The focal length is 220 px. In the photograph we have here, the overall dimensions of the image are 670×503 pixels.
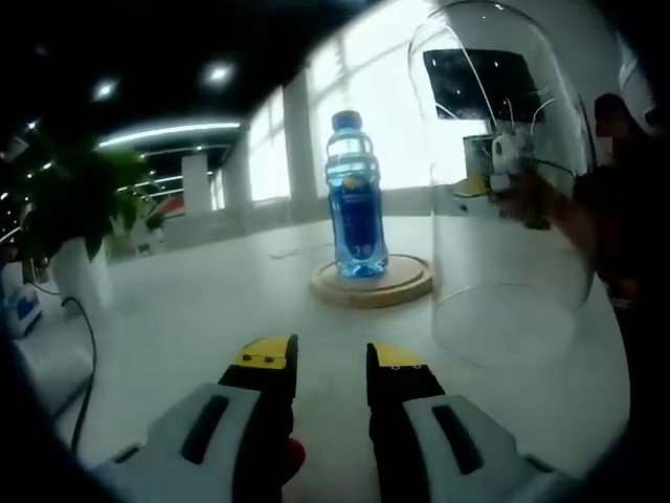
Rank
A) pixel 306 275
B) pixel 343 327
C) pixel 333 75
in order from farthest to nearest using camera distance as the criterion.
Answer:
pixel 333 75
pixel 306 275
pixel 343 327

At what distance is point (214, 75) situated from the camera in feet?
6.615

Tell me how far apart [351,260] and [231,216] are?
1.024 m

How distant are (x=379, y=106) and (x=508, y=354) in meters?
1.905

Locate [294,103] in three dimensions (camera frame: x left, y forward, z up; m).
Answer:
(0.627, 2.546, 1.918)

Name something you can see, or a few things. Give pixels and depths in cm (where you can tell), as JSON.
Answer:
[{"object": "potted plant", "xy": [73, 199]}, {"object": "blue Mizone bottle", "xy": [356, 194], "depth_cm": 24.7}, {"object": "clear glass dome cover", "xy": [508, 189]}, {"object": "person", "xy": [628, 210]}, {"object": "dark cable", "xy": [93, 351]}]

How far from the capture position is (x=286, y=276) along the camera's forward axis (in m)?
0.380

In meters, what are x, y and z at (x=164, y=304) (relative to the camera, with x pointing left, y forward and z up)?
(0.290, 0.270, -0.100)

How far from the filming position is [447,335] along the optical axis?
0.529 ft

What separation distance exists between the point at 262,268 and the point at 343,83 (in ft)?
7.044

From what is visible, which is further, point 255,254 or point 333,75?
point 333,75

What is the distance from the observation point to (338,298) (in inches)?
9.86

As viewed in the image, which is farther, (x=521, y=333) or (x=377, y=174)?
(x=377, y=174)

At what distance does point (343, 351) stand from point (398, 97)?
178.4 centimetres

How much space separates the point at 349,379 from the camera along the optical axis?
0.133 meters

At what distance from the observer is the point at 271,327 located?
211mm

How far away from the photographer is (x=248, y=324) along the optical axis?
0.715 ft

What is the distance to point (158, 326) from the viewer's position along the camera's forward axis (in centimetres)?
20.1
